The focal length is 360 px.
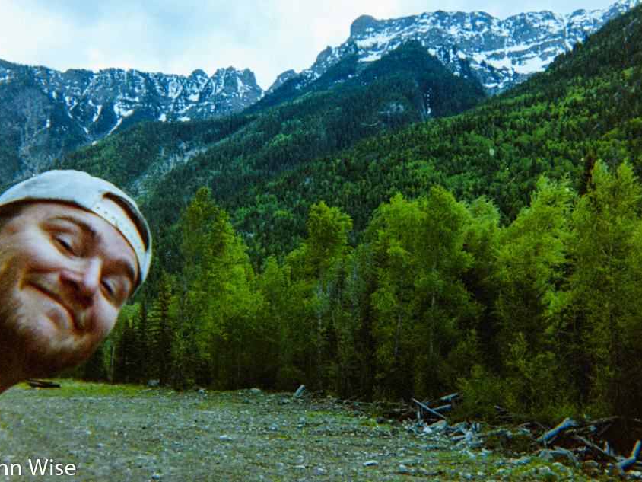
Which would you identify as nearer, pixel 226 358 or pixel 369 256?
pixel 369 256

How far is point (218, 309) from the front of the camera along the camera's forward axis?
18905mm

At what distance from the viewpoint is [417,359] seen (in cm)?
1531

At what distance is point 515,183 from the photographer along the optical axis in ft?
252

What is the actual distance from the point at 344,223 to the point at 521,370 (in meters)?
9.78

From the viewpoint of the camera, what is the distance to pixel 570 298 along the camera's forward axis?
42.0 feet

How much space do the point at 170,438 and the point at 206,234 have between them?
9.16m

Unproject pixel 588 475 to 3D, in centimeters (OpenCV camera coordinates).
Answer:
(524, 460, 726)

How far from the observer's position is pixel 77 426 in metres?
1.98

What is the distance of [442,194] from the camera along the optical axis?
49.8ft

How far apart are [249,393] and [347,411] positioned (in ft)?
23.1

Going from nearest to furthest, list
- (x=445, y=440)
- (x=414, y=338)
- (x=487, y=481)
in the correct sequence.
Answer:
1. (x=487, y=481)
2. (x=445, y=440)
3. (x=414, y=338)

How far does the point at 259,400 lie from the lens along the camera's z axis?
55.6 ft

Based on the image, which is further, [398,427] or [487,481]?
[398,427]

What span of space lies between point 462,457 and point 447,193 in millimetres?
10014

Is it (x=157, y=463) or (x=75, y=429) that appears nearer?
(x=75, y=429)

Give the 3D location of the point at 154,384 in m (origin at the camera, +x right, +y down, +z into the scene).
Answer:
(-9.84, 8.48, 21.28)

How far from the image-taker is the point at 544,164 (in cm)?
7948

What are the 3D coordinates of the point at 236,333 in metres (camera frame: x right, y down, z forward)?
(-5.37, 5.82, 22.92)

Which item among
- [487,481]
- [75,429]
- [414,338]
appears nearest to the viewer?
[75,429]

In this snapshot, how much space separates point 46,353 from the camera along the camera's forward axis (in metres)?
0.56

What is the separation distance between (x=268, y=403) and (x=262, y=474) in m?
11.6

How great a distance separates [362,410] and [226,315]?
33.1 feet
